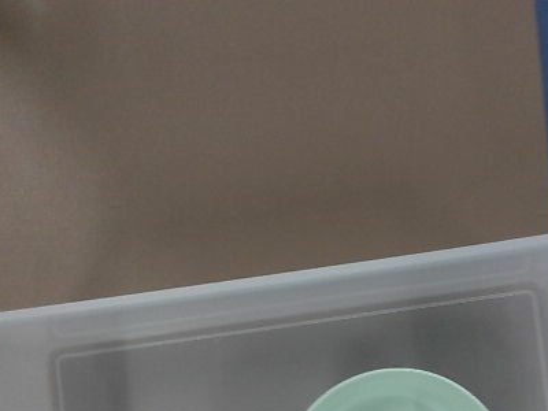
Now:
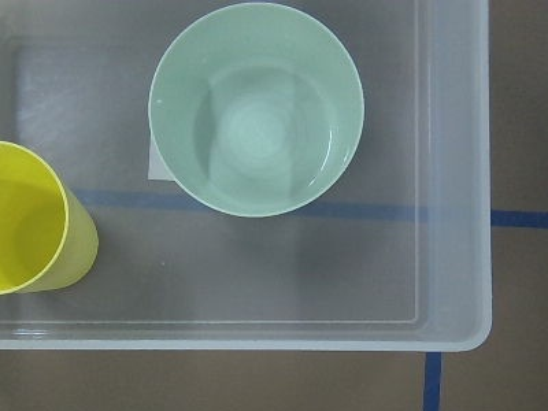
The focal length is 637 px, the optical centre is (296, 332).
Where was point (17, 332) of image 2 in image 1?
out of view
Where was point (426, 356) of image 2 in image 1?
out of view
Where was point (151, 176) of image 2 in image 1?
out of view
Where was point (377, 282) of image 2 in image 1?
out of view
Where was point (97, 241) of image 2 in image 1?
out of view
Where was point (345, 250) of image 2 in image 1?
out of view
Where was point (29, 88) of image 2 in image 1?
out of view
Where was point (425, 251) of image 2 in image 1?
out of view
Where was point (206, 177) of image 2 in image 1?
out of view
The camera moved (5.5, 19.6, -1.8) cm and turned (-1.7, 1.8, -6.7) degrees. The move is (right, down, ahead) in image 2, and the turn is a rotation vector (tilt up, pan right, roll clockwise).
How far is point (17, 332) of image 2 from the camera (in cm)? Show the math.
Match in image 1: out of view, so can't triangulate
Depth: about 39.4 cm
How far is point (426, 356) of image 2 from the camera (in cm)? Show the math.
Match in image 1: out of view, so can't triangulate
Depth: about 39.2 cm
